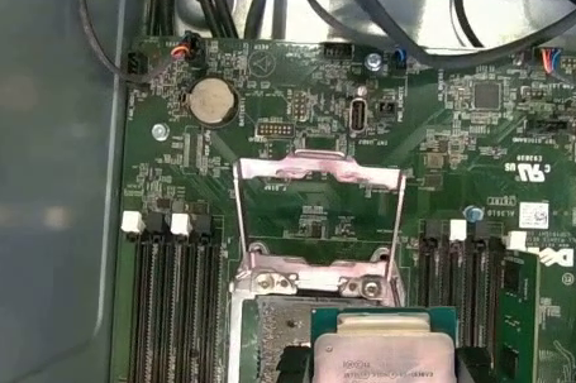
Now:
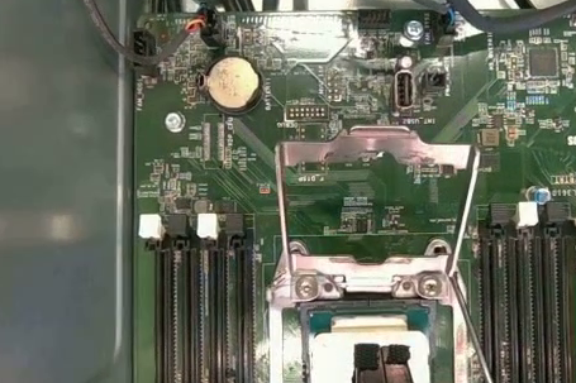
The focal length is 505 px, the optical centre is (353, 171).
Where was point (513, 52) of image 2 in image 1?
[460, 85]
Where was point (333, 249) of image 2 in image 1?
[290, 251]
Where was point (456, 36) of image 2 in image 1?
[409, 69]
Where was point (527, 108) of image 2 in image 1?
[470, 136]
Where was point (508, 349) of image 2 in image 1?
hidden
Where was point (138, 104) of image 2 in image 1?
[129, 114]
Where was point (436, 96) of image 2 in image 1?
[389, 121]
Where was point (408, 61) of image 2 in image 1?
[363, 90]
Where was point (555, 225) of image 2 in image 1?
[482, 241]
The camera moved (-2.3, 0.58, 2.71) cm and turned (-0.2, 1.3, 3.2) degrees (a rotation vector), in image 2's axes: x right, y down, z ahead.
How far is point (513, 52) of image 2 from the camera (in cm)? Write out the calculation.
Match in image 1: (460, 85)
Lens distortion: small
With the camera's turn undone = (460, 85) rotated by (0.2, -1.3, -3.2) degrees = (443, 78)
Shift in x = 443 - 513 = -70 px
Pixels from centre = 443 - 353 = 90 px
Depth = (focal length * move right - pixels from centre * move ahead) / shift = (505 * (-2.3) - 90 * 2.71) / (-70) = (-1161.5 - 243.9) / (-70) = -1405.4 / (-70) = 20.1 cm
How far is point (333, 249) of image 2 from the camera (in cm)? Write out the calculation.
Match in image 1: (290, 251)
Lens distortion: small
With the camera's turn undone = (290, 251) rotated by (0.2, -1.3, -3.2) degrees = (283, 253)
Shift in x = 283 - 333 = -50 px
Pixels from centre = 283 - 353 = -70 px
Depth = (focal length * move right - pixels from centre * move ahead) / shift = (505 * (-2.3) - (-70) * 2.71) / (-50) = (-1161.5 - (-189.7)) / (-50) = -971.8 / (-50) = 19.4 cm
